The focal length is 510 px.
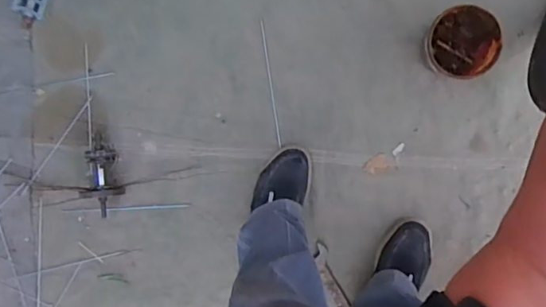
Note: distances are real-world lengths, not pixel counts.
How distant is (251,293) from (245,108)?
434 millimetres

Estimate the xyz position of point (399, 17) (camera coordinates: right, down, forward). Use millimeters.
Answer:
(241, -259, 961)

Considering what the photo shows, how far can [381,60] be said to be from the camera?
3.202 ft

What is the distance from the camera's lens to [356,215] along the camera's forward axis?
1.01 metres

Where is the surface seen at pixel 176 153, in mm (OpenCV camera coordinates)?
(-192, -1, 1015)

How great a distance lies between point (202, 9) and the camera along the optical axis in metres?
0.96

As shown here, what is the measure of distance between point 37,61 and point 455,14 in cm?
76.7

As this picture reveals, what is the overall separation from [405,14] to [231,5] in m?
0.33

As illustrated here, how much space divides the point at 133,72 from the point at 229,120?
20.5 cm

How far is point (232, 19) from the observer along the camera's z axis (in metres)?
0.96

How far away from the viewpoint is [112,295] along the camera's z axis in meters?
1.05

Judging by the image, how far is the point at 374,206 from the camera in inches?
39.55

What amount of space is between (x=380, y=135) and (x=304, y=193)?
0.19 meters

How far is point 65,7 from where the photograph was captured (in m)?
0.95

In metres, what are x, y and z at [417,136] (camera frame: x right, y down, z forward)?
(0.284, -0.034, 0.985)

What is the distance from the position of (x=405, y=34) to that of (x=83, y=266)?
790 millimetres

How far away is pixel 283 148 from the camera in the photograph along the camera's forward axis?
1.00 metres

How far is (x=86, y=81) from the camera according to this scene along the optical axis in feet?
3.25
